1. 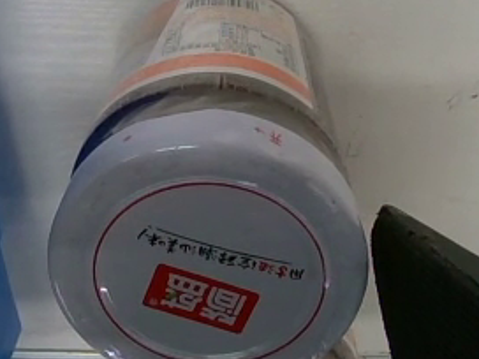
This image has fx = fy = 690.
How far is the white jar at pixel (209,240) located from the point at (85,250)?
23 mm.
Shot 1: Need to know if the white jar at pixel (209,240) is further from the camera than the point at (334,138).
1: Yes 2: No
2
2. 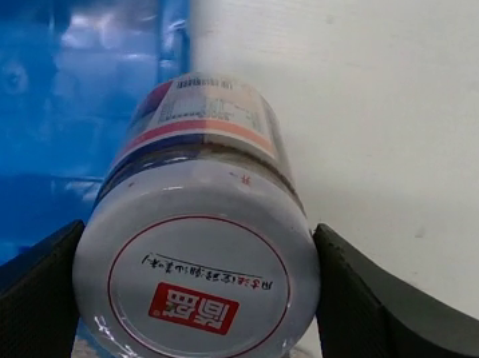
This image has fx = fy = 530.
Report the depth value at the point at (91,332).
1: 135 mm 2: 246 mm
1
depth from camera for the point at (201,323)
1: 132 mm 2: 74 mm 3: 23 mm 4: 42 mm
1
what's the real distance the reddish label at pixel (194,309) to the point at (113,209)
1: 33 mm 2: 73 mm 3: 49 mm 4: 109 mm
1
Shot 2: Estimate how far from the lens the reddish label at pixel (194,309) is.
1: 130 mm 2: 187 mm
1
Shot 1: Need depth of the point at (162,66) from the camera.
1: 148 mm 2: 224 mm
1
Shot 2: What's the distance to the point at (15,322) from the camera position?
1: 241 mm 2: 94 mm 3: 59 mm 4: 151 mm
2
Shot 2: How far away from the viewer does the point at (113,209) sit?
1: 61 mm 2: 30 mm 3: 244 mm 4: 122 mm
4
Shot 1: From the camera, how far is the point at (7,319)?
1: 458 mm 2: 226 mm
2
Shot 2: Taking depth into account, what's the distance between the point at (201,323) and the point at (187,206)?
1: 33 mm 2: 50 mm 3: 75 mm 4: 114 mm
1
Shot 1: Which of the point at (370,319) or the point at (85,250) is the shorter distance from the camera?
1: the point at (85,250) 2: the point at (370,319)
1
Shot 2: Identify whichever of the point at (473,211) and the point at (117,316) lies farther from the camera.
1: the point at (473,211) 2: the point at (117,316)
1
